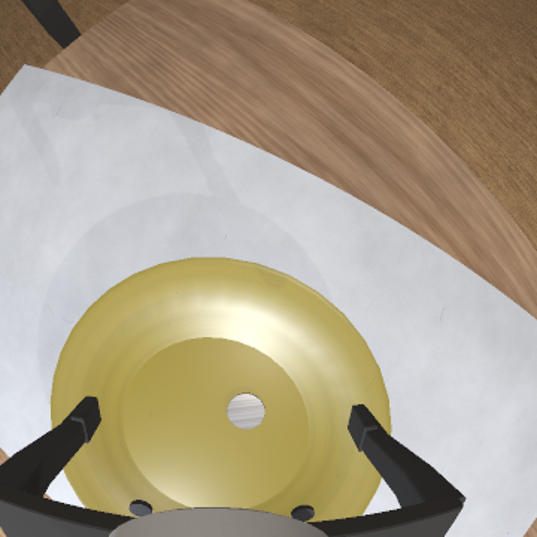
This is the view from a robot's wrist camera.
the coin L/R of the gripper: right
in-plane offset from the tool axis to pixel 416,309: 11.4 cm right and 2.5 cm up
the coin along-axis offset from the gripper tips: 5.0 cm
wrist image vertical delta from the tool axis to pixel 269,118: 14.4 cm up
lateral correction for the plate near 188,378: left
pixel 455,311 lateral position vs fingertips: 14.2 cm right
